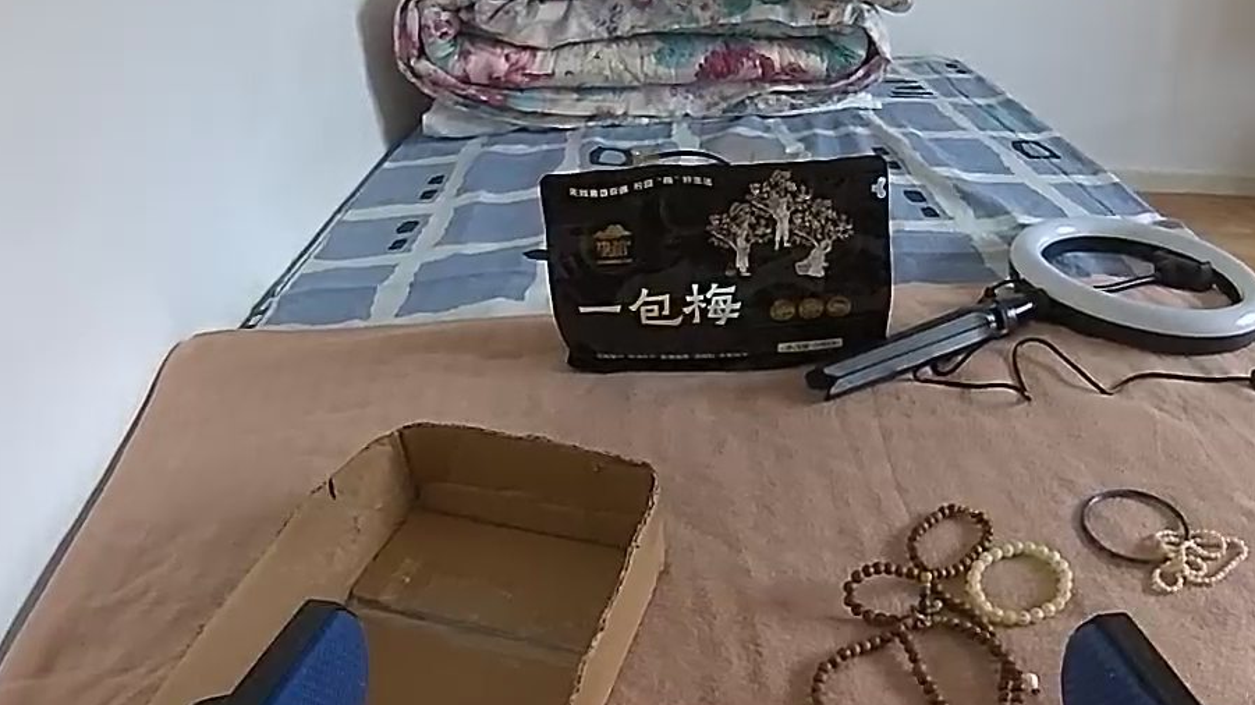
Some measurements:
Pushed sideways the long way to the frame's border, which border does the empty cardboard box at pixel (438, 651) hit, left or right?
right

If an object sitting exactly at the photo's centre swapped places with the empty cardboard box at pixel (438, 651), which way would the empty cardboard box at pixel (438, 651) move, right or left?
right

